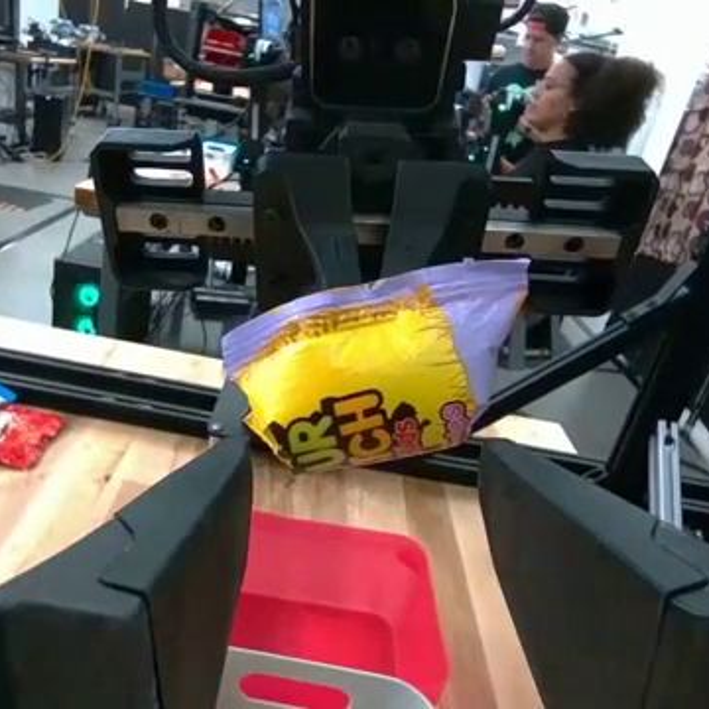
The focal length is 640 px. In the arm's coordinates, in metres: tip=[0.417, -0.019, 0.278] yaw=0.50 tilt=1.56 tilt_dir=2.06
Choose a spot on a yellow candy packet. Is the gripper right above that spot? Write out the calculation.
Yellow candy packet: pixel (361, 365)
Going straight down, the gripper lands: below the image
Gap right in the image ≈ -0.003 m
Gap up in the image ≈ 0.026 m
Image right, in the arm's axes = (cos(yaw), sin(yaw)) = (cos(0.50), sin(0.50)) = (0.878, 0.479)
Image up, in the arm's axes = (-sin(yaw), cos(yaw)) = (-0.479, 0.878)
Move = gap right × image right + gap up × image up = -0.003 × (0.878, 0.479) + 0.026 × (-0.479, 0.878) = (-0.015, 0.021) m
Goal = tip + move = (0.417, -0.019) + (-0.015, 0.021) = (0.402, 0.002) m
Length of the move = √((-0.015)² + 0.021²) = 0.026 m
Lined up (within 0.02 m)? 0.026 ≥ 0.02, so no
